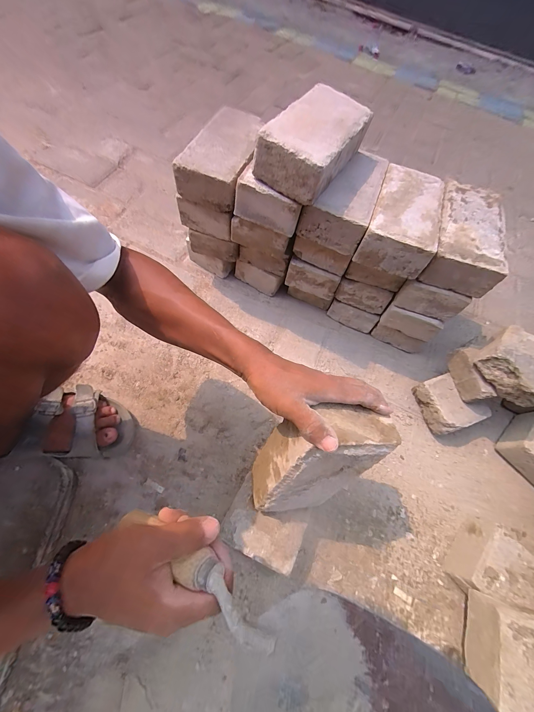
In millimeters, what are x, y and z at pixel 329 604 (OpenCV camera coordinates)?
(43, 172, 187)

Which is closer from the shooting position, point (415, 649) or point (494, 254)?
point (415, 649)

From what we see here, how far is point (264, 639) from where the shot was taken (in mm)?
173

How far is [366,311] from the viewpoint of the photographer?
0.562 m

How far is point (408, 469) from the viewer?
0.516 meters

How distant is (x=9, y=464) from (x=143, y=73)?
132.3 centimetres

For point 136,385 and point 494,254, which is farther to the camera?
point 136,385

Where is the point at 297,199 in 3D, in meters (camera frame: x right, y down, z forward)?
(0.045, -0.228, 0.395)

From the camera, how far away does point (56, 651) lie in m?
0.351

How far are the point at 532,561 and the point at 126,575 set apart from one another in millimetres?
569

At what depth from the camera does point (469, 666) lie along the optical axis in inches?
13.31

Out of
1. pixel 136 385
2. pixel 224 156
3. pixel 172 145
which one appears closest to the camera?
pixel 224 156

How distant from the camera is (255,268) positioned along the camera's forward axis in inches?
23.14

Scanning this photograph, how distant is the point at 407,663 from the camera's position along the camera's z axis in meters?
0.141

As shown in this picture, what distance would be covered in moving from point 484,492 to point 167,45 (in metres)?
1.805

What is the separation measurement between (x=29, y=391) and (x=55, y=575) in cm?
14.9

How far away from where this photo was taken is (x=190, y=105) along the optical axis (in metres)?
0.916

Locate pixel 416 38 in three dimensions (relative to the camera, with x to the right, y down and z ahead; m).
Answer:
(0.627, -1.335, 1.136)

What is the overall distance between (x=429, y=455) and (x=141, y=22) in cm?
188.3

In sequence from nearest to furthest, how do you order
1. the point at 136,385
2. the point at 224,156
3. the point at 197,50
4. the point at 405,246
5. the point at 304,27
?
the point at 405,246
the point at 224,156
the point at 136,385
the point at 197,50
the point at 304,27

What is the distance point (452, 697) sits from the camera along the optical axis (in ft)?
0.408

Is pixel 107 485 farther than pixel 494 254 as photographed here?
Yes

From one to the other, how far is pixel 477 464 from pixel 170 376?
2.068 ft
